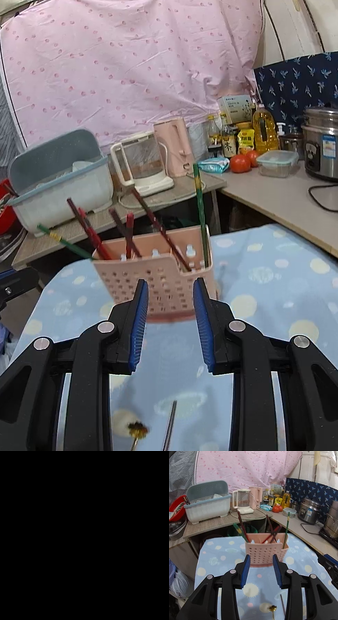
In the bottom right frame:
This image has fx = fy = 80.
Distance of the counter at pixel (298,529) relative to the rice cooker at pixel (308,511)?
Roughly 27.7 centimeters.

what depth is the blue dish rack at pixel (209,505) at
Roughly 50.0 centimeters.

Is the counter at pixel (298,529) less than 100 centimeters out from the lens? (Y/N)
Y.

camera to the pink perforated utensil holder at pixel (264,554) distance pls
Roughly 31.3 centimeters.

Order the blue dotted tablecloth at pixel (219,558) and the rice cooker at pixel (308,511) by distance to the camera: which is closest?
The blue dotted tablecloth.

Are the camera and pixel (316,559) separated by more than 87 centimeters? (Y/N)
N.

